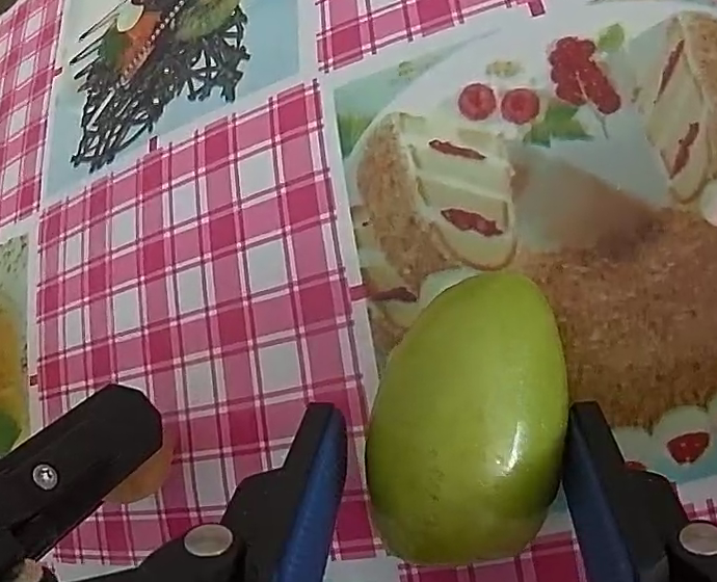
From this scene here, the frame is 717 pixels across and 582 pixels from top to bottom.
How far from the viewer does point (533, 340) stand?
112 millimetres

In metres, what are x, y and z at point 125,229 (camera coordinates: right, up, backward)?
(-0.074, 0.019, -0.192)

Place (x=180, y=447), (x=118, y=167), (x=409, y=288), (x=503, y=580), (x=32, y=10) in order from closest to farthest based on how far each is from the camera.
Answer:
(x=503, y=580) < (x=409, y=288) < (x=180, y=447) < (x=118, y=167) < (x=32, y=10)

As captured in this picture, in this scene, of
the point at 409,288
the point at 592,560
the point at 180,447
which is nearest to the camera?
the point at 592,560

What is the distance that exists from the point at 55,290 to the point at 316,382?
11.1 centimetres

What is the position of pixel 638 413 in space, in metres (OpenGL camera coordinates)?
(0.056, -0.026, -0.119)

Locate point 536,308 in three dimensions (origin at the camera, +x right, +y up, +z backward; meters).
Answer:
(0.034, -0.003, -0.117)

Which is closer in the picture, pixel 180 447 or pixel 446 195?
pixel 446 195

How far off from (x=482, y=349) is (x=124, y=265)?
0.126 meters

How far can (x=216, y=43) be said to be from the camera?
19.3 centimetres

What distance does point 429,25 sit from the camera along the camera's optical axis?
0.519 ft

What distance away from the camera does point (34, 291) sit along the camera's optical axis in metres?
0.210

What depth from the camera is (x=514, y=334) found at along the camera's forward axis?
0.111 metres

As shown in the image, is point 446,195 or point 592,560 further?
point 446,195

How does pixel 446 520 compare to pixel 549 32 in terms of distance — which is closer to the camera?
pixel 446 520

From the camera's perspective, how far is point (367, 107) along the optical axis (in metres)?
0.161

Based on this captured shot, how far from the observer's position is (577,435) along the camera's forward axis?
105 millimetres

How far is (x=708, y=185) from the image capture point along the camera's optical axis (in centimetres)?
12.0

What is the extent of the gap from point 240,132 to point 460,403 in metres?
0.110

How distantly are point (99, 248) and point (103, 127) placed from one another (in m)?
0.046

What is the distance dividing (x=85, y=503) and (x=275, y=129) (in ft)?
0.357

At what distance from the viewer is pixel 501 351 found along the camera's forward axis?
109 mm

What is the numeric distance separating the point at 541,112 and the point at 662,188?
0.034 metres
